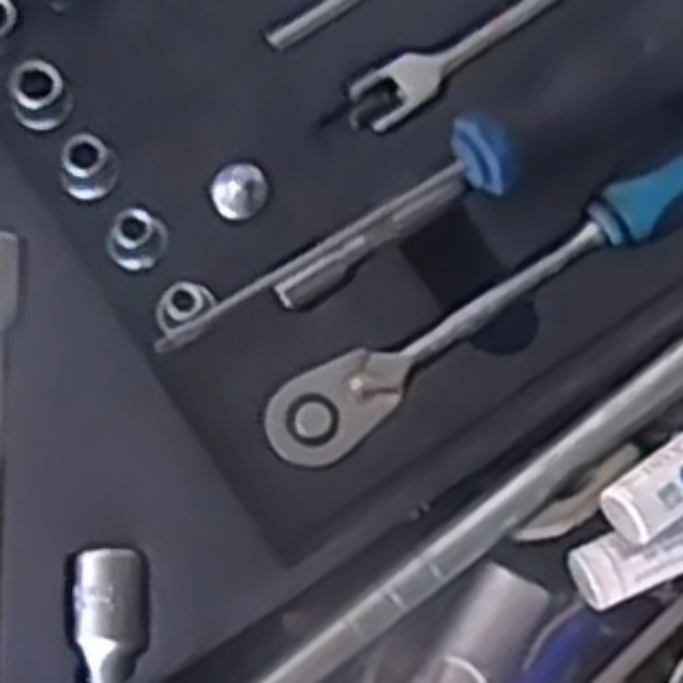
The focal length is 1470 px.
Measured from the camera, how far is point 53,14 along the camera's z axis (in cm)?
42.6

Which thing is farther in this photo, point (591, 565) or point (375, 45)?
point (375, 45)

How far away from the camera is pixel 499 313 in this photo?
0.420 meters

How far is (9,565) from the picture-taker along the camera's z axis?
15.42 inches

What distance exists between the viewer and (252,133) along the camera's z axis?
42.8 centimetres

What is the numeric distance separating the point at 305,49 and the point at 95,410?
0.405ft

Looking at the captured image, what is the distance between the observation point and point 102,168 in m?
0.420

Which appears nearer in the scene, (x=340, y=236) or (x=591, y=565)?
(x=591, y=565)

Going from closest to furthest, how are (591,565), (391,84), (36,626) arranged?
(591,565)
(36,626)
(391,84)

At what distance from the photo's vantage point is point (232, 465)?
39.9 cm

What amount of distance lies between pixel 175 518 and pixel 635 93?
6.77 inches

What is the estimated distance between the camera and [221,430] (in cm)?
40.2

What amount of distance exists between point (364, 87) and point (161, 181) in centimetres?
6.6

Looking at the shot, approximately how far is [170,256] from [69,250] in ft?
0.094

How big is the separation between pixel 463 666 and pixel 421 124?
165mm

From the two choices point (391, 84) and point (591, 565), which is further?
point (391, 84)

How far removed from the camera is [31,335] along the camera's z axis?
0.407 metres

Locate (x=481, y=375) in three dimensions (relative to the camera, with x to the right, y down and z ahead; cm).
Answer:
(3.8, 1.0, 41.1)

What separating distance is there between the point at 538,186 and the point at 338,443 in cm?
9.2

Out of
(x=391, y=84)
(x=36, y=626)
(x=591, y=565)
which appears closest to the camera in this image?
(x=591, y=565)

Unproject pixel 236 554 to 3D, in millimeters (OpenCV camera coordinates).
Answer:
(-28, 57, 392)

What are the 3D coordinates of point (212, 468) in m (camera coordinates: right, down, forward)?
(-0.035, 0.034, 0.398)

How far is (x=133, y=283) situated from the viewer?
0.413 m
